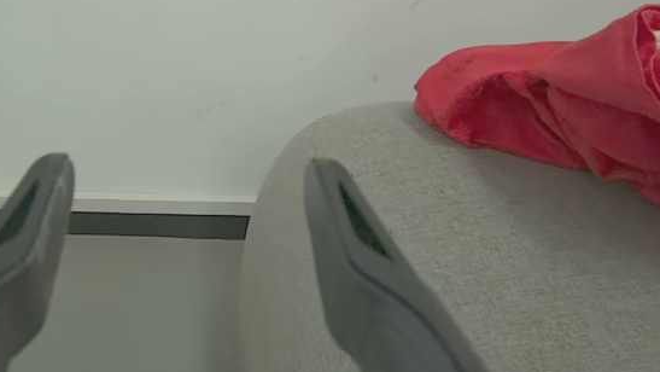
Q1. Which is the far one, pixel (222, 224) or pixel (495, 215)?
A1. pixel (222, 224)

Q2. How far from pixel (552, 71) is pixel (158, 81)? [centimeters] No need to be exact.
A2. 48

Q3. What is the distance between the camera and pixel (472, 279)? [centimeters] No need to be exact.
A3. 32

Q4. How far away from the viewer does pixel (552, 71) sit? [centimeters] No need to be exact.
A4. 34

